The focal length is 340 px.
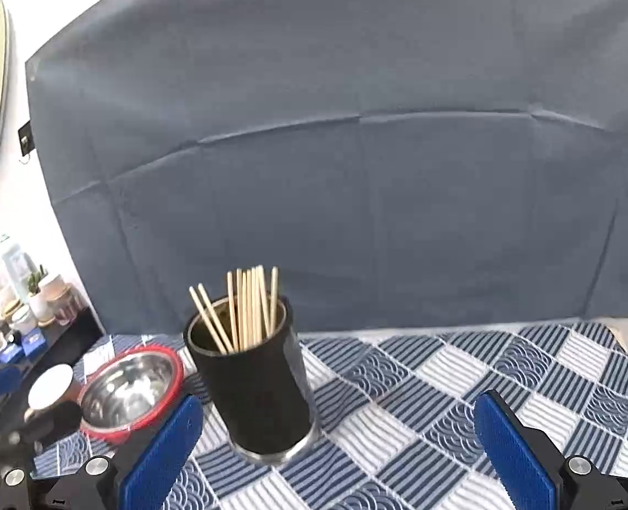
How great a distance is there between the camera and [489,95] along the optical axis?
329 millimetres

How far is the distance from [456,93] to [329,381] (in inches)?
15.71

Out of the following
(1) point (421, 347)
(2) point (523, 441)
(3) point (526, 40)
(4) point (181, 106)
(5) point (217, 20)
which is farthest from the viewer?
(1) point (421, 347)

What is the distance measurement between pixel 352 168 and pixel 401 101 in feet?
0.34

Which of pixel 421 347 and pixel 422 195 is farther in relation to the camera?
pixel 421 347

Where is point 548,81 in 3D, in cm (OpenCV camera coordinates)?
(27.6, -22.5, 29.9)

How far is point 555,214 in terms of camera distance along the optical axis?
368 mm

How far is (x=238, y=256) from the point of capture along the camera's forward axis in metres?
0.48

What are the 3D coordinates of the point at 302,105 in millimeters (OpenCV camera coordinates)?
(-16, -181, 380)

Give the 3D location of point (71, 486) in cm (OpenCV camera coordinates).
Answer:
(-6.3, 5.4, 5.2)

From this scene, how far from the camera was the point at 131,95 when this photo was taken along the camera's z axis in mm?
405

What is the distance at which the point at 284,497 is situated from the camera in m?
0.28

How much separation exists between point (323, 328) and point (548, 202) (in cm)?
38.0

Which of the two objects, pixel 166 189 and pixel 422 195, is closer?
pixel 422 195

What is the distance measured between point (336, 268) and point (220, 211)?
181 millimetres

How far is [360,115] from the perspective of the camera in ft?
1.22

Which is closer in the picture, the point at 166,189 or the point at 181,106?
the point at 181,106

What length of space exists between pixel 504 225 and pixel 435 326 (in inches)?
7.34

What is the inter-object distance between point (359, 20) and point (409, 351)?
44.3cm

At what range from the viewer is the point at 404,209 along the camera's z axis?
0.41m

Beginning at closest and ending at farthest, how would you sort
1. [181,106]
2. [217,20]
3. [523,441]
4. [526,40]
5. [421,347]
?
[523,441]
[526,40]
[217,20]
[181,106]
[421,347]

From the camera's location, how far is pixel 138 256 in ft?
1.71

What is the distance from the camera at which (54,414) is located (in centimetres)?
12.0
